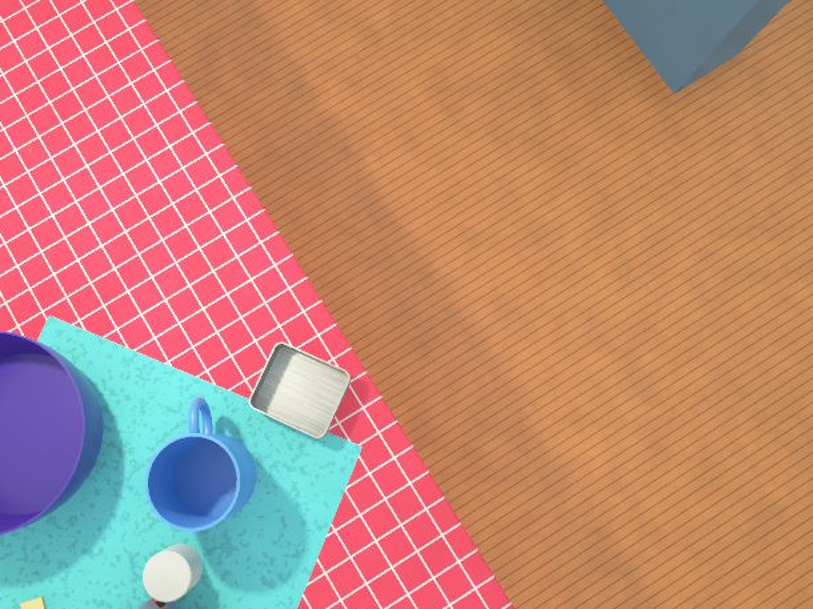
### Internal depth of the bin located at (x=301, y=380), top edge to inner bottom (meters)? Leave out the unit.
0.029

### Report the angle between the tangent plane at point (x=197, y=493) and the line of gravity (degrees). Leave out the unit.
90

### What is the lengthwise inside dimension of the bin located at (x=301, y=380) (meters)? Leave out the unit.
0.084

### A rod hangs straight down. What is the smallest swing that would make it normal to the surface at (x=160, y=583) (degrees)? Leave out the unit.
0

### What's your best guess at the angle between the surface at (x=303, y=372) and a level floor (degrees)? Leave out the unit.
0

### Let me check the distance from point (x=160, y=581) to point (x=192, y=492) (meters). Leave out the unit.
0.096

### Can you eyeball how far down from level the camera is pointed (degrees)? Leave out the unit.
79

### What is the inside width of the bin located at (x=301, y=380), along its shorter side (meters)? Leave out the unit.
0.073

